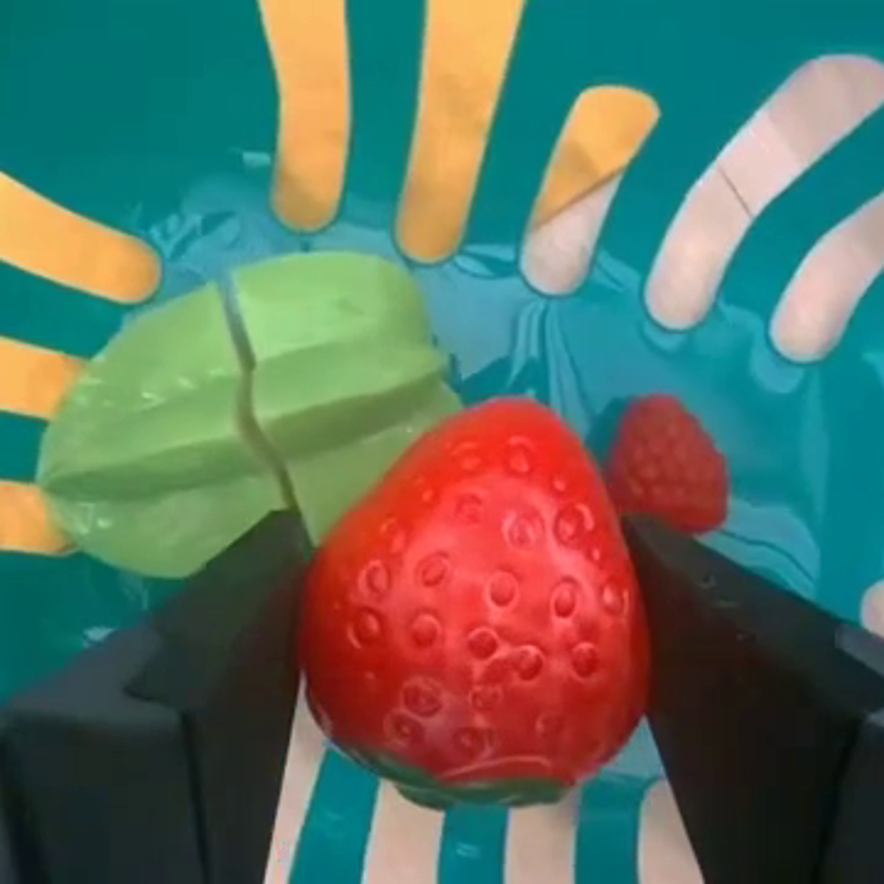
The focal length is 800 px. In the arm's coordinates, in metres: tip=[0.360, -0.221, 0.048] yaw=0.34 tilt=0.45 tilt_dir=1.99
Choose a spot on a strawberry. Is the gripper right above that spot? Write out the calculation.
Strawberry: pixel (480, 605)
Where the gripper would land: (455, 577)
Offset right in the picture ≈ 0.001 m
Offset up in the picture ≈ -0.001 m
Picture right, in the arm's axes = (cos(yaw), sin(yaw)) = (cos(0.34), sin(0.34)) = (0.943, 0.333)
Picture up, in the arm's axes = (-sin(yaw), cos(yaw)) = (-0.333, 0.943)
Move = offset right × picture right + offset up × picture up = 0.001 × (0.943, 0.333) + (-0.001) × (-0.333, 0.943) = (0.001, -0.001) m
Goal = tip + move = (0.360, -0.221) + (0.001, -0.001) = (0.361, -0.222) m
Length of the move = √(0.001² + (-0.001)²) = 0.001 m
Lined up (within 0.02 m)? 0.001 < 0.02, so yes
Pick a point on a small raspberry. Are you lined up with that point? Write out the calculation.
Small raspberry: pixel (659, 460)
Where the gripper would land: (455, 577)
Offset right in the picture ≈ 0.041 m
Offset up in the picture ≈ 0.019 m
Picture right, in the arm's axes = (cos(yaw), sin(yaw)) = (cos(0.34), sin(0.34)) = (0.943, 0.333)
Picture up, in the arm's axes = (-sin(yaw), cos(yaw)) = (-0.333, 0.943)
Move = offset right × picture right + offset up × picture up = 0.041 × (0.943, 0.333) + 0.019 × (-0.333, 0.943) = (0.032, 0.032) m
Goal = tip + move = (0.360, -0.221) + (0.032, 0.032) = (0.392, -0.189) m
Length of the move = √(0.032² + 0.032²) = 0.045 m
Lined up (within 0.02 m)? 0.045 ≥ 0.02, so no
